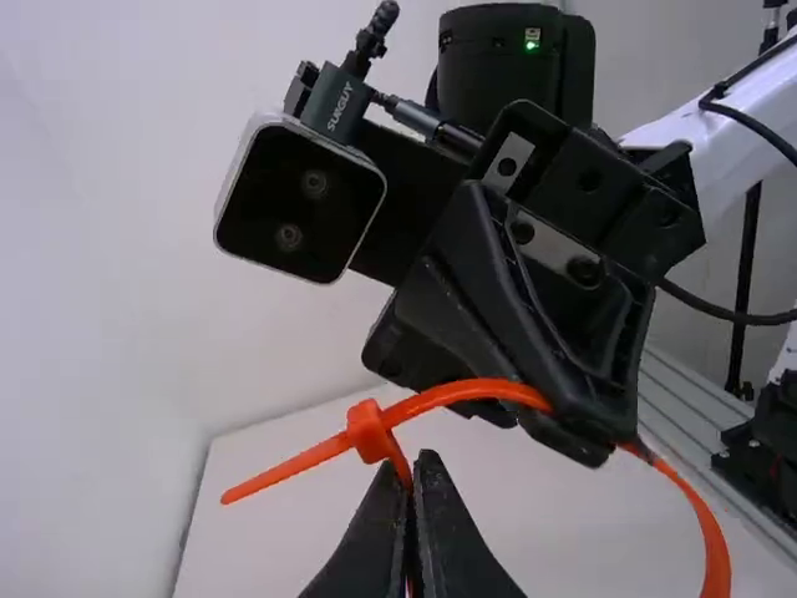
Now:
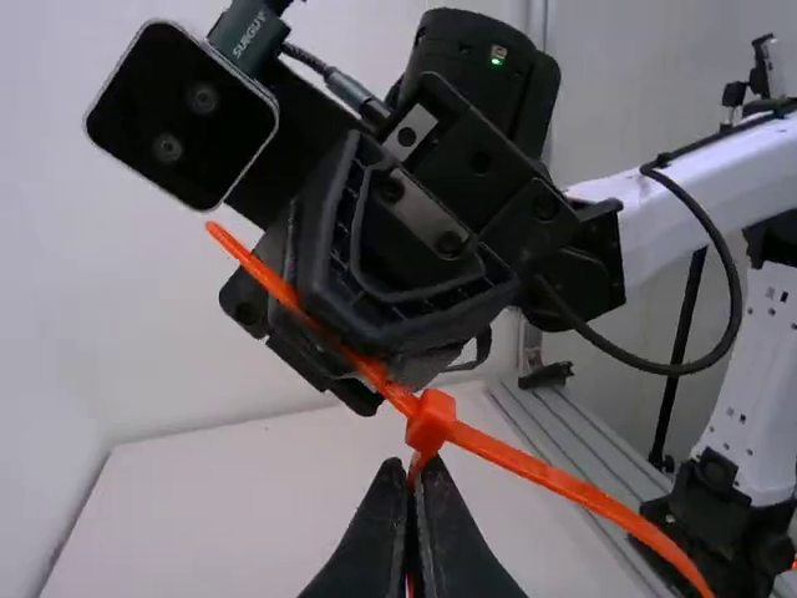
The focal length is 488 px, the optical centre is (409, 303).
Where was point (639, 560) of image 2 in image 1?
[727, 487]
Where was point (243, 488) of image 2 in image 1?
[333, 465]
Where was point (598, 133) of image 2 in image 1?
[630, 64]
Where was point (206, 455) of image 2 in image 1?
[293, 439]
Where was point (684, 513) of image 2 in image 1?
[768, 436]
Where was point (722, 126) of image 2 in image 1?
[767, 31]
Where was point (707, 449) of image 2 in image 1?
[786, 370]
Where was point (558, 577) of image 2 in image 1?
[647, 512]
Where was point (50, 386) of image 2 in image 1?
[148, 395]
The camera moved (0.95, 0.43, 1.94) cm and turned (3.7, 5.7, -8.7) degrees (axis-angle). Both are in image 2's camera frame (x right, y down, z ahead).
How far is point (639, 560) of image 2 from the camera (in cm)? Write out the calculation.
Match in image 1: (727, 487)
Lens distortion: small
Corrected for the turn = (727, 487) rotated by (-3.7, -5.7, 8.7) degrees = (638, 554)
Disparity in y = 554 - 560 = -6 px, too small to triangulate
Estimated depth: about 55.1 cm
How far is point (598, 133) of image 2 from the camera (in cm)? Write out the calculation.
Match in image 1: (630, 64)
Lens distortion: small
Corrected for the turn = (630, 64) rotated by (-3.7, -5.7, 8.7) degrees = (598, 140)
Disparity in y = 140 - 133 = 7 px, too small to triangulate
Estimated depth: about 86.1 cm
